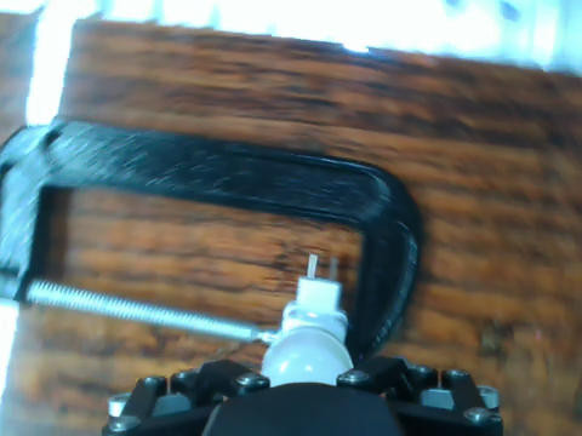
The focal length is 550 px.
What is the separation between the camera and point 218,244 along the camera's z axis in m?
0.389

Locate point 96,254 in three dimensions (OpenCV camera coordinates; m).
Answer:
(-0.138, 0.026, 0.397)

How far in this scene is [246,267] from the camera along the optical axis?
1.275 feet

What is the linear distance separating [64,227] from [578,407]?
38.0 centimetres

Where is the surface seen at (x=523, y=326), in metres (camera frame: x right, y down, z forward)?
(0.160, 0.075, 0.373)

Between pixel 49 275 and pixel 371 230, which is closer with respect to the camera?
pixel 371 230

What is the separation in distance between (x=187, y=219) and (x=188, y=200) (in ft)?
0.045

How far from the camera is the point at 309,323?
0.338 m

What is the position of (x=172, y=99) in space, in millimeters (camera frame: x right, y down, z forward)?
(-83, -83, 387)

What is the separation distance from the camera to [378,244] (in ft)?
1.199

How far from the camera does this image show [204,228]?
0.390 meters

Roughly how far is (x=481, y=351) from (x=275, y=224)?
16.8cm

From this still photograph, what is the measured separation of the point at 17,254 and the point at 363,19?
285mm

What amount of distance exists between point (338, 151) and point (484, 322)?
15.5cm

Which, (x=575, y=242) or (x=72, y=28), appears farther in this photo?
(x=72, y=28)

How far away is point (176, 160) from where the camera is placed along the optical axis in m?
0.376

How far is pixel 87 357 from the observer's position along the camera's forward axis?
0.401m

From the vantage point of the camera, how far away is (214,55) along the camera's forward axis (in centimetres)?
38.3

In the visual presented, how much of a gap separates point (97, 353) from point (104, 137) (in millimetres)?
153

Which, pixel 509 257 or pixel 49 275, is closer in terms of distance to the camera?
pixel 509 257

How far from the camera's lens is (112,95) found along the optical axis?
0.390 m
